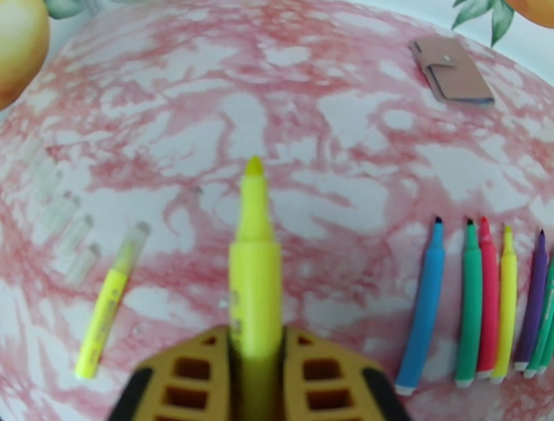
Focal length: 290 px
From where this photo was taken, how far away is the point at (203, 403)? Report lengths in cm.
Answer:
5.9cm
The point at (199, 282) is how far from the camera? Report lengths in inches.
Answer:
7.4in
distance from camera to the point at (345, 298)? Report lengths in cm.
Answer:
17.1cm
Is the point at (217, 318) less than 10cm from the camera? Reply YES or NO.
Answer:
NO
